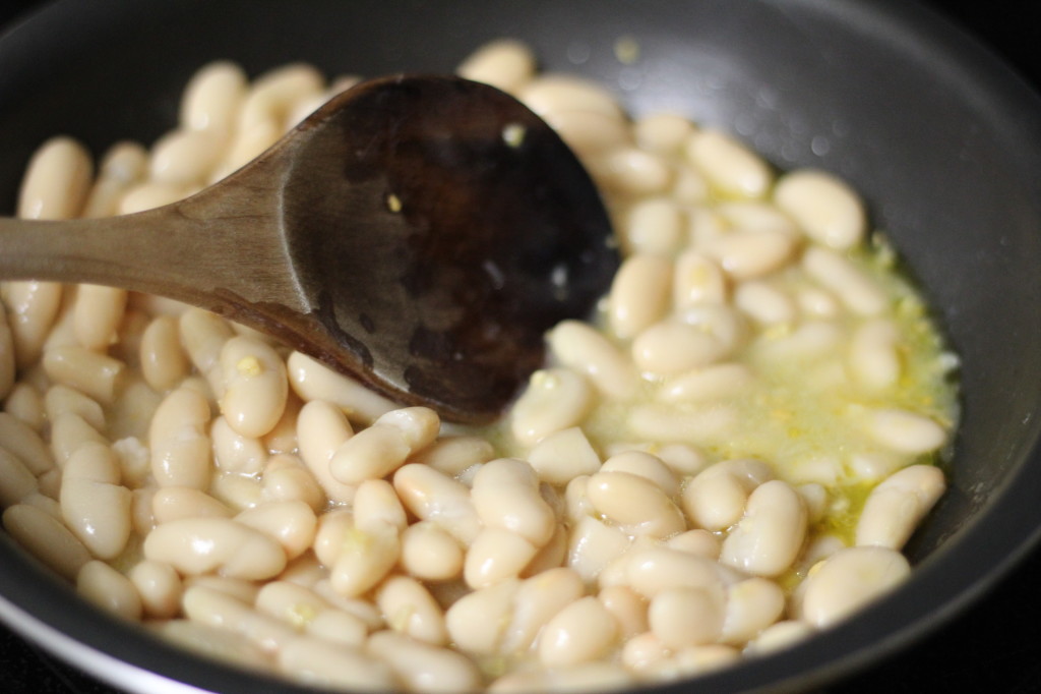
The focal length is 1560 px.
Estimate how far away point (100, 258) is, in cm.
19.9
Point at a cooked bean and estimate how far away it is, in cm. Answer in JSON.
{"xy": [216, 548], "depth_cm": 19.9}
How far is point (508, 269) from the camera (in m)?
0.242
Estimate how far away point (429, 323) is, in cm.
23.0
